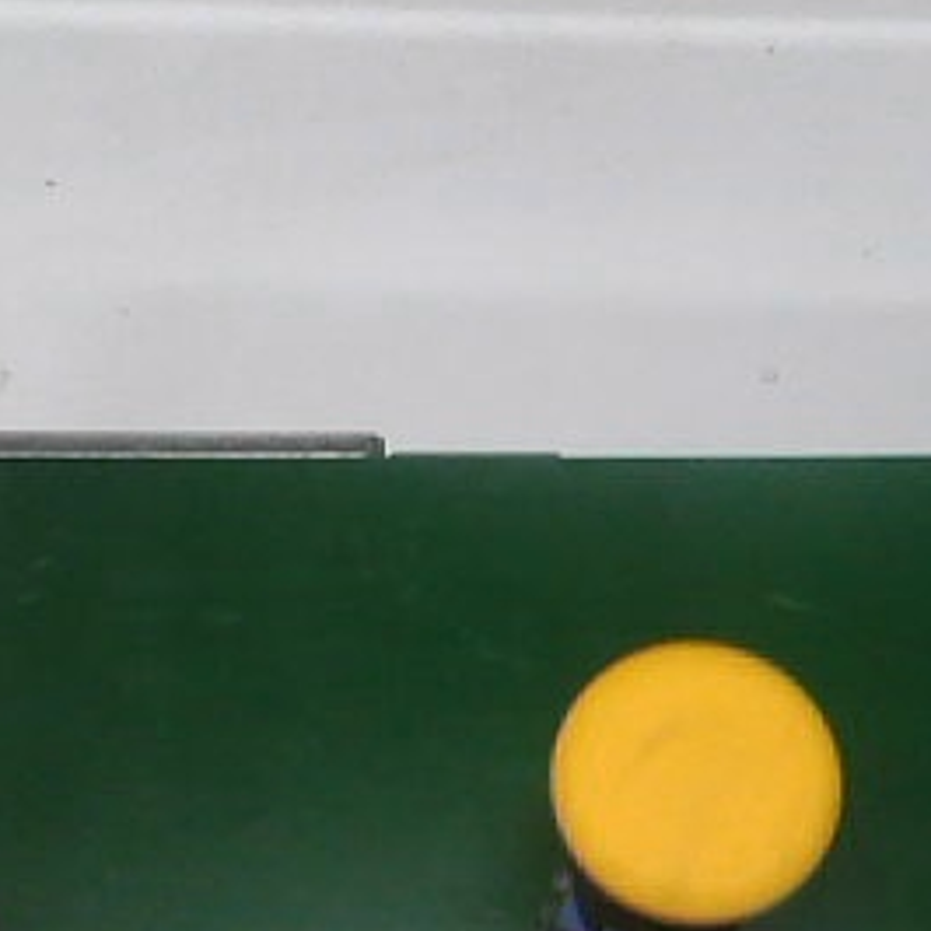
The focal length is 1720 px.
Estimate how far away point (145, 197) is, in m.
0.42
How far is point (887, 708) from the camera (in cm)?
30.9
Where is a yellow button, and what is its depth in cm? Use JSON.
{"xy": [694, 761], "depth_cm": 23.7}
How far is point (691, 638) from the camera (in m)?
0.31
